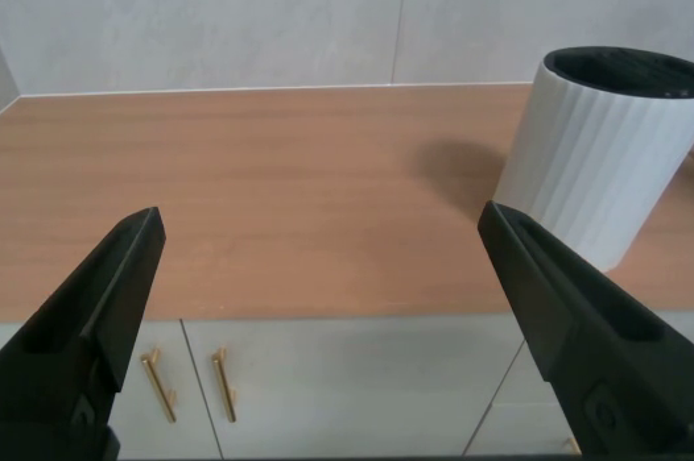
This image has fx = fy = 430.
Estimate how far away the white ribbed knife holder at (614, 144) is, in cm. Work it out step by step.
Actual size ≈ 15.0 cm
Opposite edges: (532, 92), (670, 179)
Apparent size = √((670 − 532)² + (179 − 92)²) = 163 px
Distance from the camera = focal length × actual size / apparent size = 430 × 15.0 / 163 = 39.6 cm
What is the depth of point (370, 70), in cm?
89.1
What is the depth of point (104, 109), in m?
0.847
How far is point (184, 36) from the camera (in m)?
0.838
